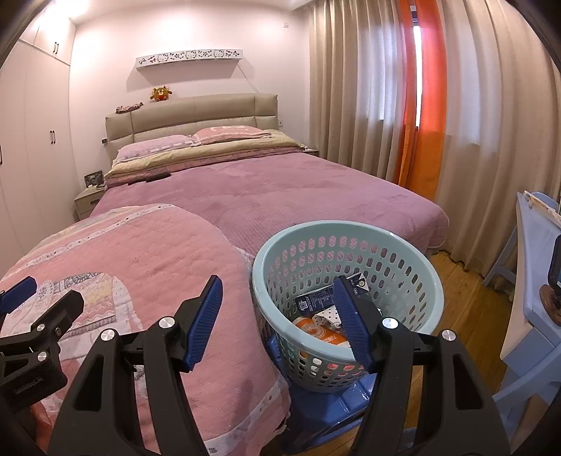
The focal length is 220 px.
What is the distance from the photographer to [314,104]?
2.338 metres

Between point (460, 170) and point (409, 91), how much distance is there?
754 mm

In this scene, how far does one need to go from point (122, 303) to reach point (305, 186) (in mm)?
983

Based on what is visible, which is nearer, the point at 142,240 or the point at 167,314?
the point at 167,314

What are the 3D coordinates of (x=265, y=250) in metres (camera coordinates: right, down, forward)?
(-0.021, 0.031, 0.305)

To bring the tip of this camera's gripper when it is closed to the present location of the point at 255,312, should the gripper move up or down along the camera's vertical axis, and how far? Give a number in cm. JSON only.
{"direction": "down", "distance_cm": 5.0}

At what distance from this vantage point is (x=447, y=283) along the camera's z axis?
3.654ft

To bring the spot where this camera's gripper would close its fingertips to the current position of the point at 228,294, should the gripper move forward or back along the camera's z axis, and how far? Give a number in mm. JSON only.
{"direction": "forward", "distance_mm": 75}

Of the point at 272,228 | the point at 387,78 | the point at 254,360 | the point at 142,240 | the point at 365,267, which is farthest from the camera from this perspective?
the point at 387,78

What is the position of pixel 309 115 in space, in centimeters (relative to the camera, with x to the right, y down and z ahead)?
(38.7, -147.3, 254.2)

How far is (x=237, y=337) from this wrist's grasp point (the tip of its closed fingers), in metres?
0.076

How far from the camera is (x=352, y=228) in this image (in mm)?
374

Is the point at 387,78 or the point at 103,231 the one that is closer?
the point at 103,231

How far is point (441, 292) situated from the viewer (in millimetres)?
218

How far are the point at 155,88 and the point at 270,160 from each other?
151.8 cm

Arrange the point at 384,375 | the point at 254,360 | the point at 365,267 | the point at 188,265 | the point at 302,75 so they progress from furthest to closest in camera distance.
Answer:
the point at 302,75 > the point at 365,267 > the point at 188,265 > the point at 254,360 > the point at 384,375

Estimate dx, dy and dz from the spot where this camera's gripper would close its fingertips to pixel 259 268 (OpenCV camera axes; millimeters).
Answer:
(-28, 14, 142)

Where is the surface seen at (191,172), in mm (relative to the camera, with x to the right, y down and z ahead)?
(-618, -389, 1382)

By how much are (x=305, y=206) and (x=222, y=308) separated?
27.71 inches

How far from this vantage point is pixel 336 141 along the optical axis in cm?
217.2

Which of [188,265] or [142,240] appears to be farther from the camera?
[142,240]

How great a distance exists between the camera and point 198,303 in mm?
88

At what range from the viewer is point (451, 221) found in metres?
1.292

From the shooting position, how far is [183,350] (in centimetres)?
6.4

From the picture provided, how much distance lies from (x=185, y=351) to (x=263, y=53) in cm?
288.9

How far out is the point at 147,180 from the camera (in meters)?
1.261

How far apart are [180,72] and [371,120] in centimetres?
201.9
